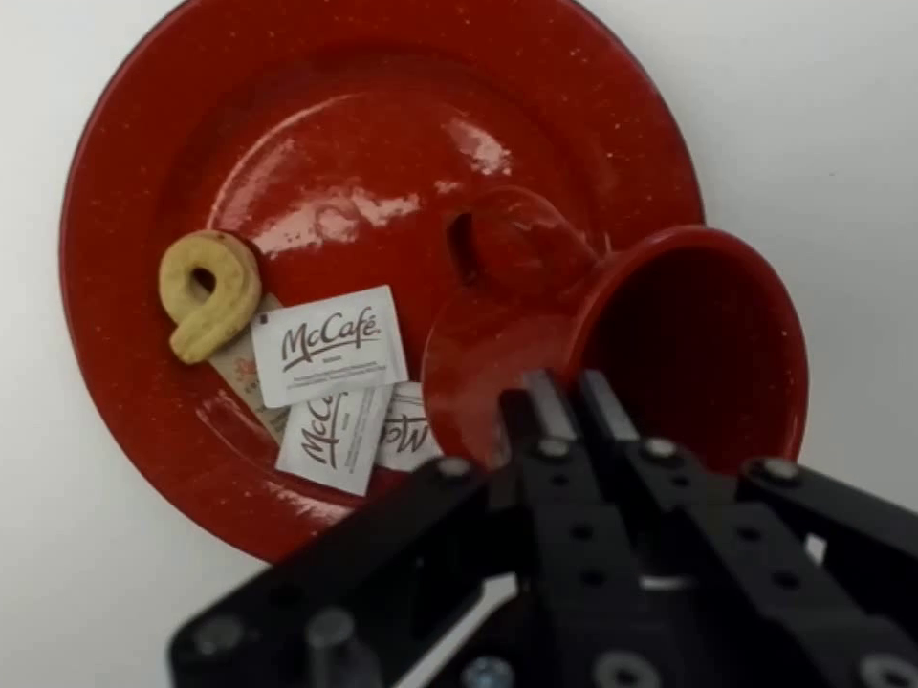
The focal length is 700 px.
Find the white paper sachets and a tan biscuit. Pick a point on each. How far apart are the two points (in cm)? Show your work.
White paper sachets: at (332, 345), depth ~ 30.0 cm
Tan biscuit: at (232, 291), depth ~ 29.1 cm
Offset in the image plane ~ 4.6 cm
Depth offset = 30.0 - 29.1 = 0.9 cm
Straight-line distance = sqrt(offset in the image plane**2 + depth offset**2) = sqrt(4.6**2 + 0.9**2) = 4.7 cm
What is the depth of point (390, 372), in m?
0.298
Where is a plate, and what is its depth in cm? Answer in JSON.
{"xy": [356, 124], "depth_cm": 28.6}
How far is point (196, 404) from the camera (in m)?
0.315
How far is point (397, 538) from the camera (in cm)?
10.1
